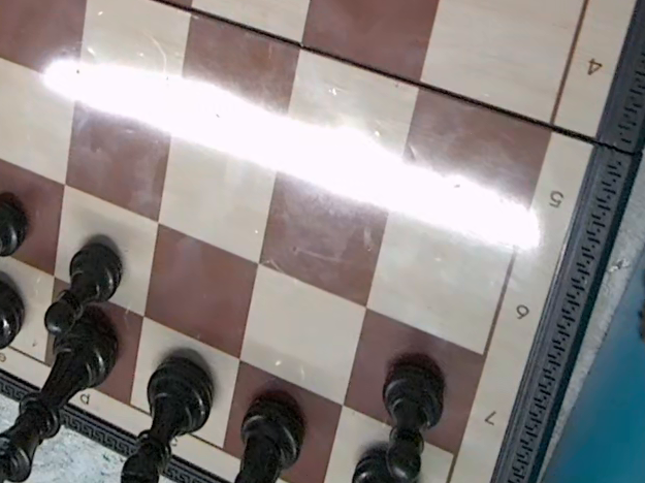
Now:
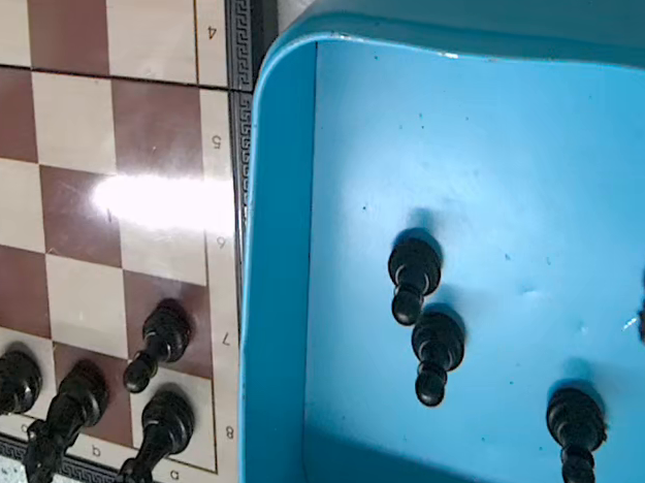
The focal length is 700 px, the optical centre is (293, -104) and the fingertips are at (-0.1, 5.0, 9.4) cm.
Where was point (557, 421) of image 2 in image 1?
out of view
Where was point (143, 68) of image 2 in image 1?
[474, 86]
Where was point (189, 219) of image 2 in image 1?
[484, 274]
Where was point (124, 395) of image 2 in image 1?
[325, 440]
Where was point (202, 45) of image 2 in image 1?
[574, 80]
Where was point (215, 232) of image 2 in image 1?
[516, 298]
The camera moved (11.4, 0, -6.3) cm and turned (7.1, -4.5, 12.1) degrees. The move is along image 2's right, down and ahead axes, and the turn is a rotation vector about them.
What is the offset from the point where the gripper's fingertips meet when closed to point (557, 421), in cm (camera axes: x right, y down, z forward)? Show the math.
In image 1: out of view, so can't triangulate
Depth ≈ 19.7 cm
Right of the camera ≈ 7.4 cm
Down from the camera ≈ 13.9 cm
From the fingertips = (right, down, depth) − fingertips = (7.4, 13.9, 19.7) − (-0.1, 5.0, 9.4) = (7.5, 8.9, 10.3) cm
Between the fingers? no
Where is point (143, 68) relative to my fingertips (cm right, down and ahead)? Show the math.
In image 1: (474, 86)
Lens distortion: small
Corrected for the turn = (474, 86) rotated by (-7.1, 4.5, -12.1) degrees = (590, 137)
Shift in x = 590 − 143 = 447 px
Pixels from centre = 590 − 293 = 297 px
Depth = (focal length × move right − pixels from centre × move ahead) / shift = (700 × 11.4 − 297 × (-6.3)) / 447 = (7980 − (-1871.1)) / 447 = 9851.1 / 447 = 22.0 cm
Right of the camera ≈ -4.7 cm
Down from the camera ≈ 5.1 cm
From the fingertips = (right, down, depth) − fingertips = (-4.7, 5.1, 22.0) − (-0.1, 5.0, 9.4) = (-4.6, 0.1, 12.6) cm
Between the fingers? no
